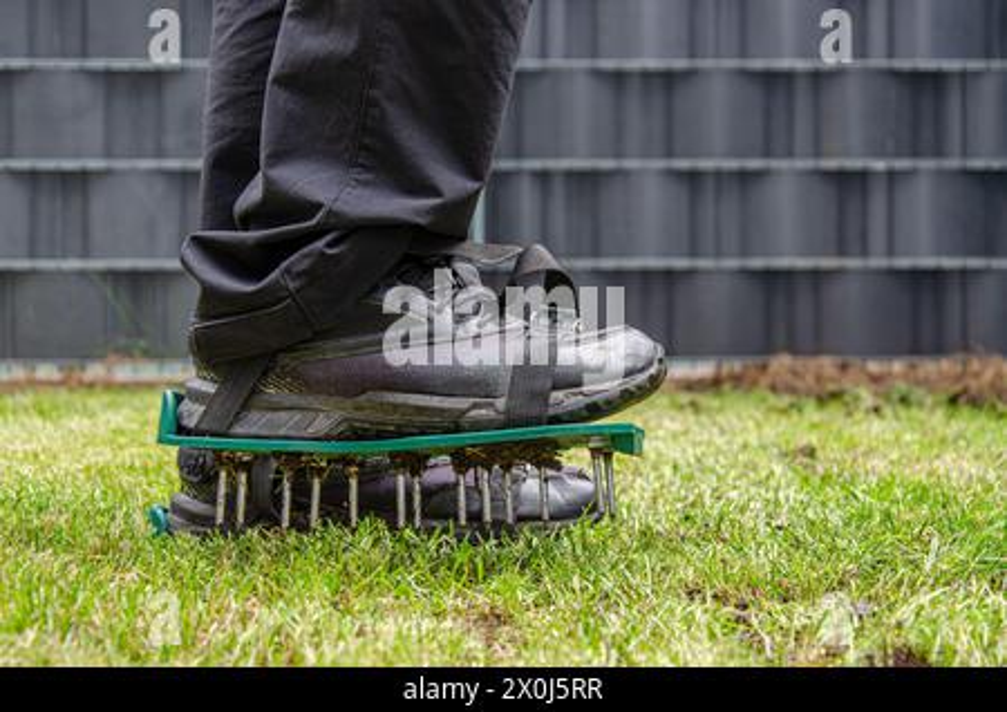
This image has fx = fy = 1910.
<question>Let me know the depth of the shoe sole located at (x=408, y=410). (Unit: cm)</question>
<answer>About 117.7 cm</answer>
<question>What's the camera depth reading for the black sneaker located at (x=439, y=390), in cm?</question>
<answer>About 117.5 cm</answer>
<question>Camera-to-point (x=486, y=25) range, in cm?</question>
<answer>About 115.9 cm</answer>
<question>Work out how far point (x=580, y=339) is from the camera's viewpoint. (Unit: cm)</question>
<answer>About 118.5 cm</answer>
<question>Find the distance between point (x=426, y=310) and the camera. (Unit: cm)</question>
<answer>About 118.2 cm</answer>
